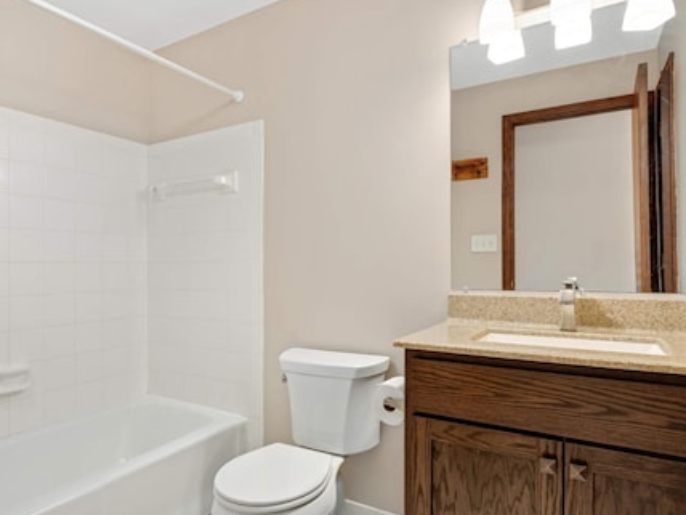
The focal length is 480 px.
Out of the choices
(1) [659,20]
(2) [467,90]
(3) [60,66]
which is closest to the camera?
(1) [659,20]

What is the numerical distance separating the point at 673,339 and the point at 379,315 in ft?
3.15

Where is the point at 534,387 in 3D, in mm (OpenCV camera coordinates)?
(463, 317, 1208)

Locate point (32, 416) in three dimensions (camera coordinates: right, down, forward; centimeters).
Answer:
(-141, 72, 205)

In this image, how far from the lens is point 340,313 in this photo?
6.79 ft

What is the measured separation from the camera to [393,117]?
1957mm

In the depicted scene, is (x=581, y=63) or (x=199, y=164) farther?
(x=199, y=164)

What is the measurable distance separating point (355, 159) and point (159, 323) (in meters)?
1.42

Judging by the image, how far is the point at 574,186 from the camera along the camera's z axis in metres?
1.71

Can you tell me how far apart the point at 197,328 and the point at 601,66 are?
2.04 metres

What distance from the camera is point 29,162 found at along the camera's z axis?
2069 millimetres

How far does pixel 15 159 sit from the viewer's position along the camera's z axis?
79.3 inches

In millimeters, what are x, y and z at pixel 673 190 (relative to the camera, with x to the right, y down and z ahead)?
(1020, -209, 1574)

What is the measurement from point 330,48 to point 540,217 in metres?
1.13

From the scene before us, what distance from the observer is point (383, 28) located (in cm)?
199

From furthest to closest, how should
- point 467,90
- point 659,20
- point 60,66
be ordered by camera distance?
point 60,66
point 467,90
point 659,20

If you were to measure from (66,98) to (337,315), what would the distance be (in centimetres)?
171

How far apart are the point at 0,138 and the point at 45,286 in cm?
68

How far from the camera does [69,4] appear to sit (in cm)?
215

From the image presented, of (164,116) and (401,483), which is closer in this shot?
(401,483)

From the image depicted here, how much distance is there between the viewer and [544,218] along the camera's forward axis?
5.71 feet

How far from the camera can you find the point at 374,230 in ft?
6.55

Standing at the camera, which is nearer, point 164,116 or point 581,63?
point 581,63
